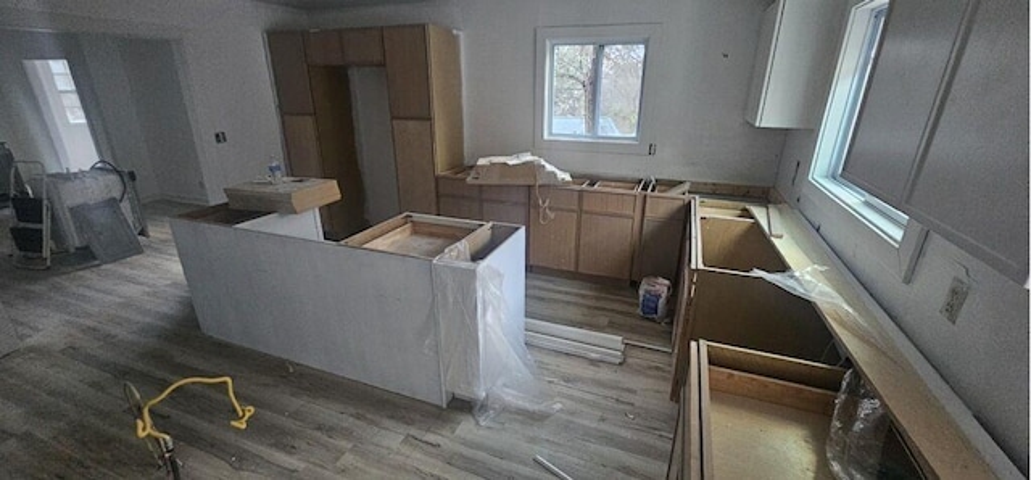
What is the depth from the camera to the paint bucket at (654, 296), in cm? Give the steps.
Opposite edges: (654, 276), (654, 321)
Actual size parallel to the image plane ≈ 32.1 cm
Size in the image = 321 - 276 = 45 px
Focal length ≈ 410 px
Depth = focal length · actual size / size in the image = 410 · 32.1 / 45 = 292.5 cm
